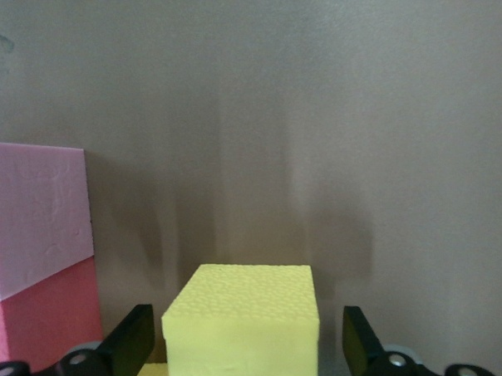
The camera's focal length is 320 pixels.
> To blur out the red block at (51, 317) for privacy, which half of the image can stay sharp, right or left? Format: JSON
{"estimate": "right"}
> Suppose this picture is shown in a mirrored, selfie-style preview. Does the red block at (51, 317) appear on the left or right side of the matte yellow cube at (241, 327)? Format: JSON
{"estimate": "right"}
